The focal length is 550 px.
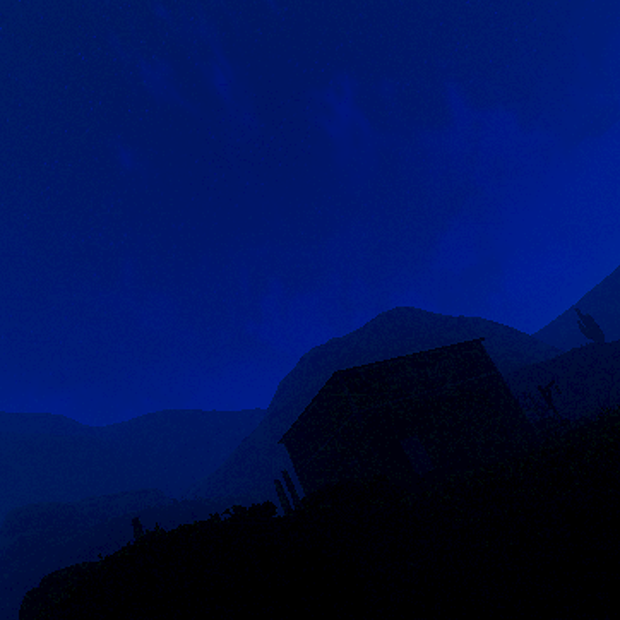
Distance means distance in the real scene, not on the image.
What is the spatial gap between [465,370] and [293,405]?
1781 inches

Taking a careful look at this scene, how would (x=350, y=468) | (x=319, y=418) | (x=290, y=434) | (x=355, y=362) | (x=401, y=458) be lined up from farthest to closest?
(x=355, y=362) → (x=290, y=434) → (x=319, y=418) → (x=350, y=468) → (x=401, y=458)

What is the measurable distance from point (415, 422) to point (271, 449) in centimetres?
4634

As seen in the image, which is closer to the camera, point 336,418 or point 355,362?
point 336,418

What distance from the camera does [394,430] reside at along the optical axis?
84.3 ft

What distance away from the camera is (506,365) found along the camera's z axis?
5657 centimetres

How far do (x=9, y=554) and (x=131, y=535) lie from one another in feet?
42.2

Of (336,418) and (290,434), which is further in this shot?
(290,434)

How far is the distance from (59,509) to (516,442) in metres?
49.5

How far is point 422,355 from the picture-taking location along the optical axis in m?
29.2

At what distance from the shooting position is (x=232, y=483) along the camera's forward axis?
236 ft

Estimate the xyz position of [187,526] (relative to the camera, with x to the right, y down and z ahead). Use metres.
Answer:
(-2.82, 5.09, 13.01)

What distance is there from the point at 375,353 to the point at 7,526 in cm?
4394

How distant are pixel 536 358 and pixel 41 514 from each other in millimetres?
55202

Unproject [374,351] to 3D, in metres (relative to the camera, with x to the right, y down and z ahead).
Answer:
(8.50, 5.53, 70.49)

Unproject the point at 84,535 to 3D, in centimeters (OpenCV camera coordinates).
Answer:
(-2033, 2058, 5115)

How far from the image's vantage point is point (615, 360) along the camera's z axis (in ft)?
147

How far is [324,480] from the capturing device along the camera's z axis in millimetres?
28835

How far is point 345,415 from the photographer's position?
26343 mm

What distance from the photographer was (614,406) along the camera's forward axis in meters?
36.4

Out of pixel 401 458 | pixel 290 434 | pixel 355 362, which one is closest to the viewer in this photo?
pixel 401 458

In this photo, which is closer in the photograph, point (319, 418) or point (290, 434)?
point (319, 418)

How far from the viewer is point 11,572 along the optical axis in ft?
160
